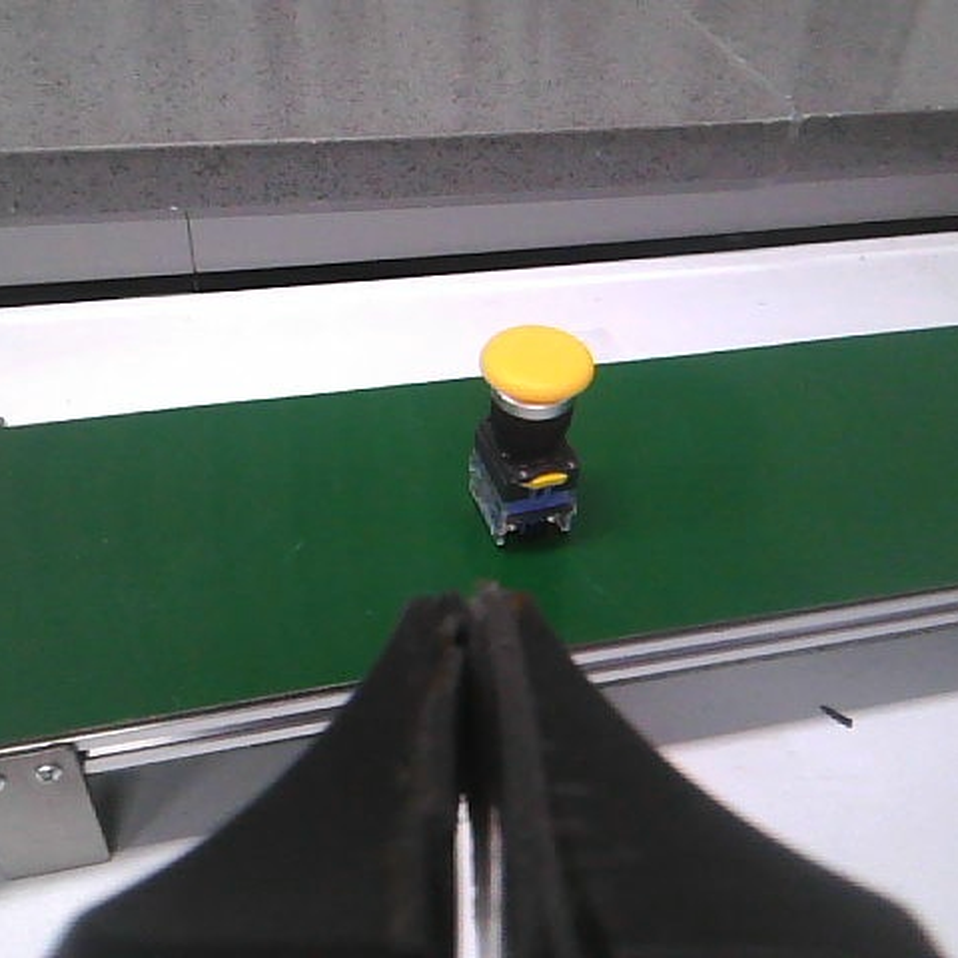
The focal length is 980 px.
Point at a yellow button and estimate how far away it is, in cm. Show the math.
Pixel: (535, 364)
Endpoints: (481, 365), (593, 365)
Size in pixels = 593 - 481 = 112 px
Physical size: about 3.6 cm
Depth = focal length * physical size / size in pixels = 980 * 3.6 / 112 = 31.5 cm
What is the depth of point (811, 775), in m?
0.370
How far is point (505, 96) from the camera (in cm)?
60.1
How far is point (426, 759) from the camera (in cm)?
7.9
